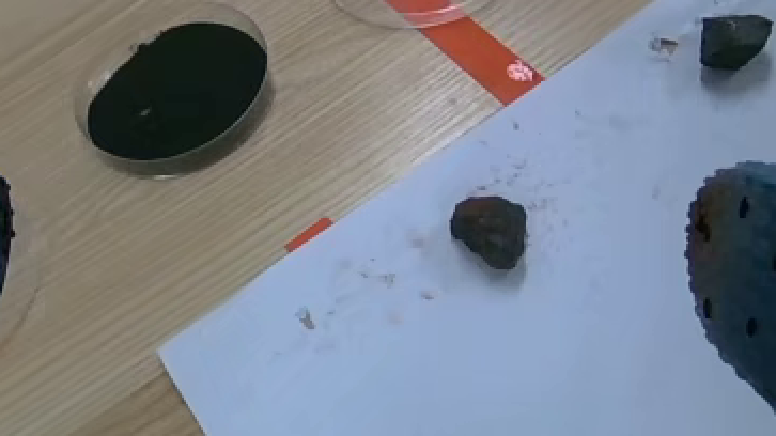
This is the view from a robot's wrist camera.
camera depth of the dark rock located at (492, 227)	11.1 in.
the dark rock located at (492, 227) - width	0.9 in.
